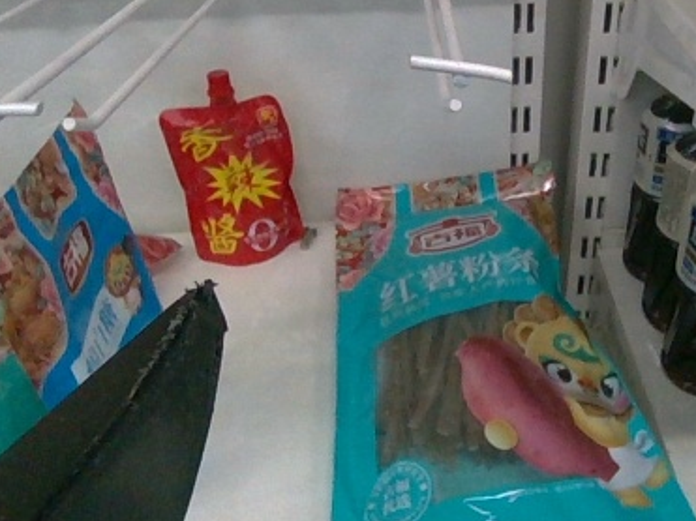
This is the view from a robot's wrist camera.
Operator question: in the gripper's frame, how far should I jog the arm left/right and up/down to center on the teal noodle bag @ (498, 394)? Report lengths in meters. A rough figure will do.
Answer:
right: 0.02, then down: 0.30
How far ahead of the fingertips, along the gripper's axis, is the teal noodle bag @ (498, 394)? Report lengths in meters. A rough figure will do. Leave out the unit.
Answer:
0.25
